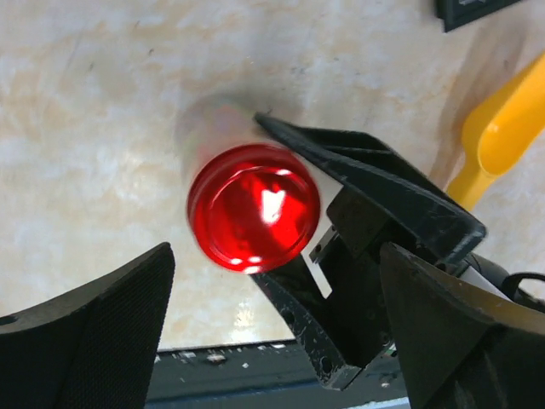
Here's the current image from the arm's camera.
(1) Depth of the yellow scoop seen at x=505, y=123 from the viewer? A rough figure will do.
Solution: 31 centimeters
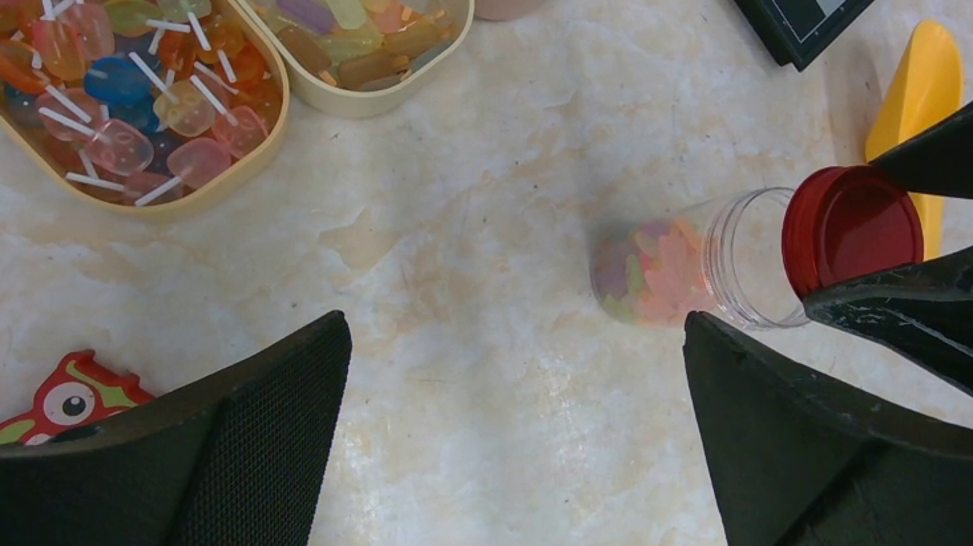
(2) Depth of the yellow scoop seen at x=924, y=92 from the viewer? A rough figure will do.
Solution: 40 centimeters
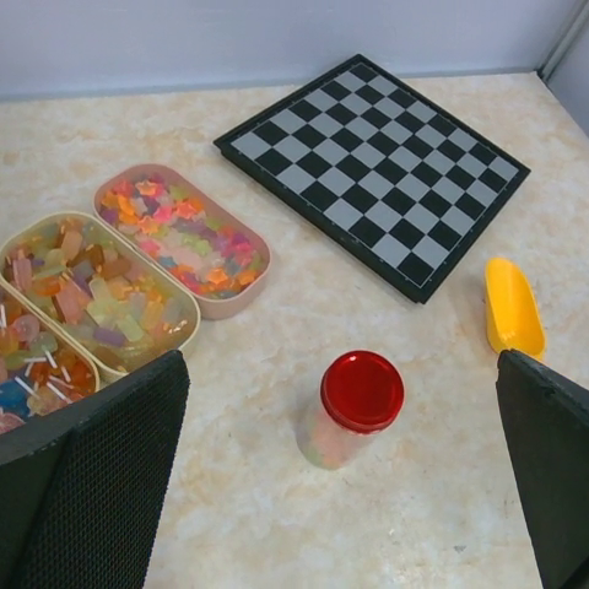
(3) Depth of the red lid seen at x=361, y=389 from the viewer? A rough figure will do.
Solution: 40 centimeters
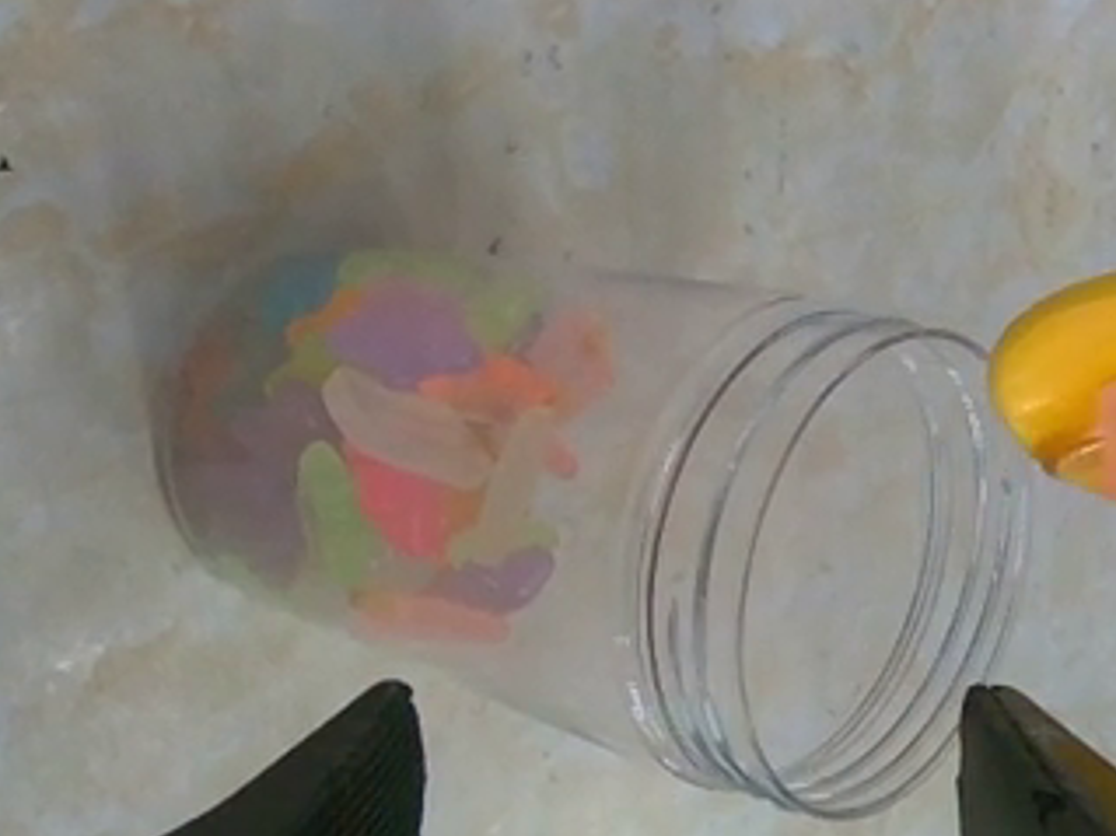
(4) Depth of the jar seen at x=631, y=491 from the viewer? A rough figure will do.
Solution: 18 centimeters
